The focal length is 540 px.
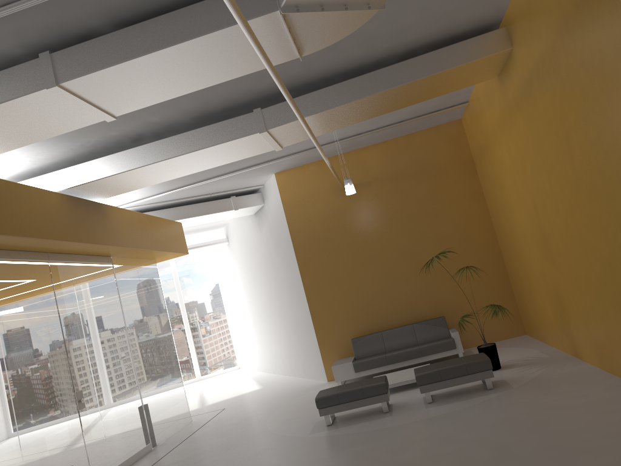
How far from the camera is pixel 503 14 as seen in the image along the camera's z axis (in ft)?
21.7

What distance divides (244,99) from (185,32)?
2598 millimetres

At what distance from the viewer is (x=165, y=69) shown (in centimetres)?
494

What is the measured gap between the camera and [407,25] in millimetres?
6210

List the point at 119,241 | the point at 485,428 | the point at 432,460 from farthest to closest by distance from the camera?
1. the point at 119,241
2. the point at 485,428
3. the point at 432,460

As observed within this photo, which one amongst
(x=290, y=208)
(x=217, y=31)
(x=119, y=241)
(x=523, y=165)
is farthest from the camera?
(x=290, y=208)

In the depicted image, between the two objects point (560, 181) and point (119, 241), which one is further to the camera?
point (119, 241)

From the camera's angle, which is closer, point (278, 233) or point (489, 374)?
point (489, 374)

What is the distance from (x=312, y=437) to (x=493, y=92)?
558 cm

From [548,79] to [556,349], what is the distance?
15.1 feet

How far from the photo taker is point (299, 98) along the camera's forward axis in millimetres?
7025

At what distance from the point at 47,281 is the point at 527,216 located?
6970mm

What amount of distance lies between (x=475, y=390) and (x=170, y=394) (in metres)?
5.60

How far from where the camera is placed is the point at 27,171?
303 inches

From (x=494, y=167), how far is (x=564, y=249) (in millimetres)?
2832

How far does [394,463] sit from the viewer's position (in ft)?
17.2

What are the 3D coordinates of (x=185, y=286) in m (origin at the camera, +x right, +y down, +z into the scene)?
(-4.26, 1.81, 18.36)

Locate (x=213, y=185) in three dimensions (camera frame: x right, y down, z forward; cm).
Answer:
(-202, -98, 1124)

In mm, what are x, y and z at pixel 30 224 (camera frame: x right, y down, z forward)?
(-3404, -107, 6541)

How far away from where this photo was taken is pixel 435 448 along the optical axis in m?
5.38

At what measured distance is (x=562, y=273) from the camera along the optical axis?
23.5 feet

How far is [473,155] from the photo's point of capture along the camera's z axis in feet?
35.5
